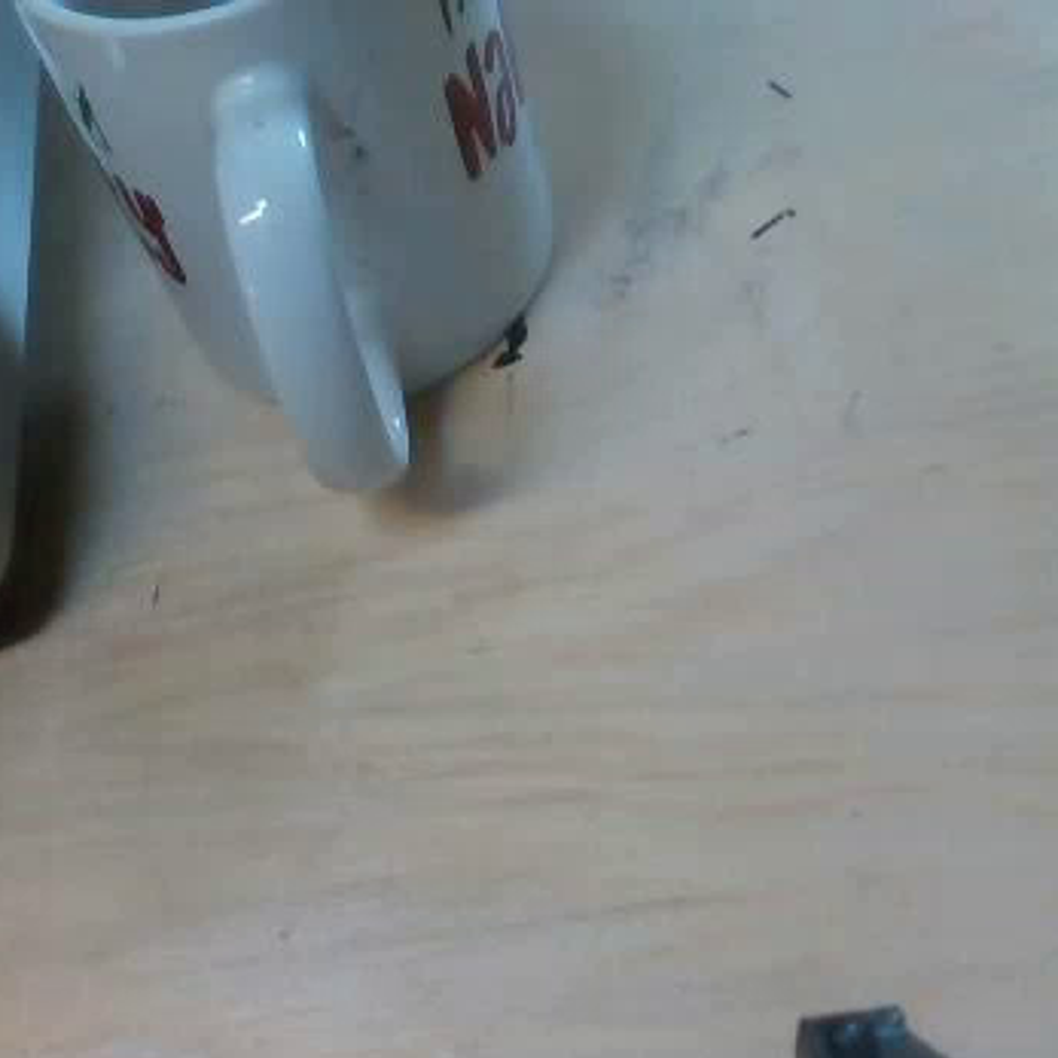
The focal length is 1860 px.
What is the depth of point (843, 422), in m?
0.343
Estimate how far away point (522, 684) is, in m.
0.332
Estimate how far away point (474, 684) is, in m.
0.335
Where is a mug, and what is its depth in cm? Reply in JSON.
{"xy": [327, 175], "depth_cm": 30.0}
